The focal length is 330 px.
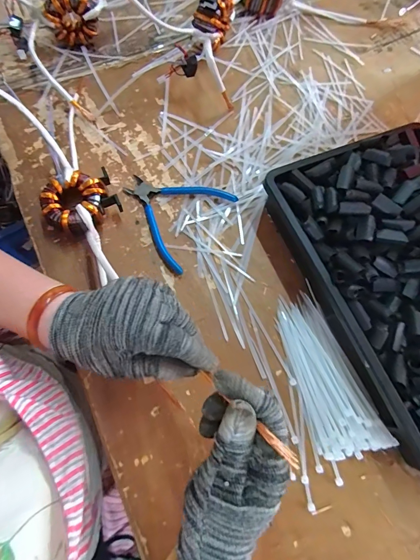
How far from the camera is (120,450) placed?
370 millimetres

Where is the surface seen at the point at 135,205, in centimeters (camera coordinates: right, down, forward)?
(-10.5, -10.5, 44.9)

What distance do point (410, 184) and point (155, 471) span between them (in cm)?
42.1

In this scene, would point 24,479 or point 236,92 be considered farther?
point 236,92

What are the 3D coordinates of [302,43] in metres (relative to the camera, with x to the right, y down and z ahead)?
(0.160, -0.416, 0.566)

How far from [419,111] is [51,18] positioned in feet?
1.95

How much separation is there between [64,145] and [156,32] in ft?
0.88

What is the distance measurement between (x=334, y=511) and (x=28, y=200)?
0.51m

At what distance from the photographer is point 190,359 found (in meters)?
0.25

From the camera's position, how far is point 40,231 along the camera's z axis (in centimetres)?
42.4

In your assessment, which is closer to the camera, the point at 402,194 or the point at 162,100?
the point at 402,194

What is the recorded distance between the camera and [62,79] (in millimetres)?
488

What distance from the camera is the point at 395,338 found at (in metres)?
0.37

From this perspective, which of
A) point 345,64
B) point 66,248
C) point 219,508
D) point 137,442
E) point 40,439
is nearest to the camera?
point 219,508

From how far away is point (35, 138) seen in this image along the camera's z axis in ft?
1.49

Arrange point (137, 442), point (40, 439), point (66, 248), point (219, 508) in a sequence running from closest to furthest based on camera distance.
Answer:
point (219, 508), point (40, 439), point (137, 442), point (66, 248)

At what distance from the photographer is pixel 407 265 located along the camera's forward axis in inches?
14.96

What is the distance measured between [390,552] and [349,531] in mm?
41

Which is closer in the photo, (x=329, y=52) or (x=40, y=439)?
(x=40, y=439)

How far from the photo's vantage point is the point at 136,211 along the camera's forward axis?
17.61 inches

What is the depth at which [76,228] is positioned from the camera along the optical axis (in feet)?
1.39

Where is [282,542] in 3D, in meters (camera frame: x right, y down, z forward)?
(0.068, 0.256, 0.365)

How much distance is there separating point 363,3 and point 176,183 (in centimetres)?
53.5
